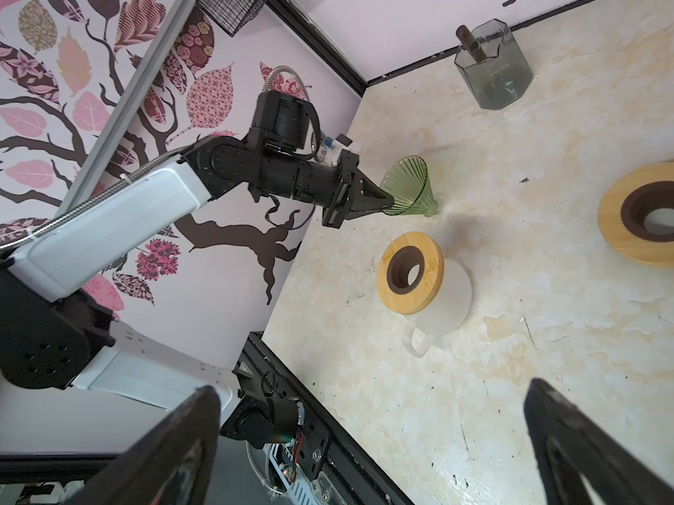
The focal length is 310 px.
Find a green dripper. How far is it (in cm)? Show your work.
Position in the image: (406, 181)
Edges: (405, 157), (411, 214)
Span in pixels = √((411 − 405)² + (214 − 157)²) = 57 px
Physical span ≈ 9.1 cm
Distance = focal length × physical span / span in pixels = 310 × 9.1 / 57 = 49.5 cm
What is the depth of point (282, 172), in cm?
41.6
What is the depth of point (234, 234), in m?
0.776
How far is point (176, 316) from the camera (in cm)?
71.0
